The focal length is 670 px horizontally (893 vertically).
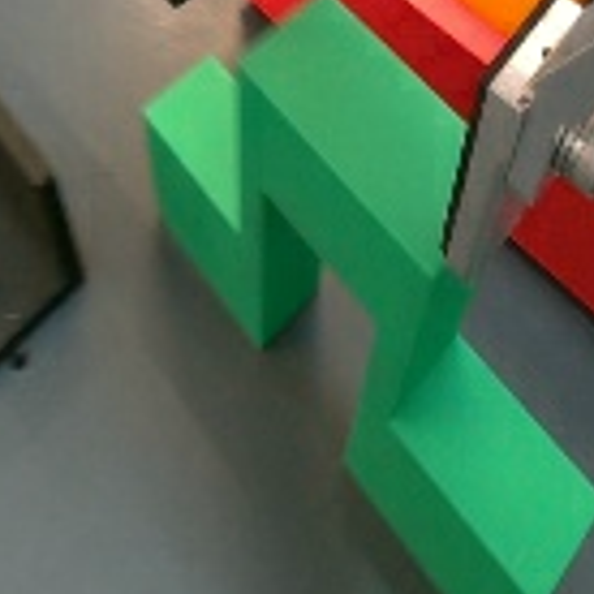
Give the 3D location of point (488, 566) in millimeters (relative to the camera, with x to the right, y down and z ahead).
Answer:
(49, 51, 176)

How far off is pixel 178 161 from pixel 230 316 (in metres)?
0.049

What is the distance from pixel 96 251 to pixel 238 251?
0.070 metres

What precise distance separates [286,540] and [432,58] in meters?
0.134

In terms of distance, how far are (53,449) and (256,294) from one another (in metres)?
0.077

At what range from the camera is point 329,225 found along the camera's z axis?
0.518ft

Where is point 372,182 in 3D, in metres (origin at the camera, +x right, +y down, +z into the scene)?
(0.016, -0.018, 0.143)

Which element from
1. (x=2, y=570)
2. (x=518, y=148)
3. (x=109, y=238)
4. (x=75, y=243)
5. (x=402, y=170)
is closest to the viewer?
(x=518, y=148)

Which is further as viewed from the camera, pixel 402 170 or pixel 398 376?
pixel 398 376

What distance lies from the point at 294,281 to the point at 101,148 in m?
0.098

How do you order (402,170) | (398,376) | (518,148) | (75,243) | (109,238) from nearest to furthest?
(518,148)
(402,170)
(398,376)
(75,243)
(109,238)

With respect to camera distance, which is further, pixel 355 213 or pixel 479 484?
pixel 479 484

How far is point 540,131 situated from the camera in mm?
105

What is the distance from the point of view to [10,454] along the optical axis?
0.219m

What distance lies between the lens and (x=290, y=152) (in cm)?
15.6

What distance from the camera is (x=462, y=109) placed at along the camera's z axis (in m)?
0.241

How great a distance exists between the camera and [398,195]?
0.467 feet

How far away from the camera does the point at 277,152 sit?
6.32 inches

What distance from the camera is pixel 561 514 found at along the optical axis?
17.5cm

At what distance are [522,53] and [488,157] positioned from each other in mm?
14

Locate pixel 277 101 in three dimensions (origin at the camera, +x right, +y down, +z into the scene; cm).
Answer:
(-0.4, -3.4, 15.1)

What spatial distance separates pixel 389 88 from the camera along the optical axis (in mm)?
154

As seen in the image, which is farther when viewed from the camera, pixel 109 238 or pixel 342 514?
pixel 109 238
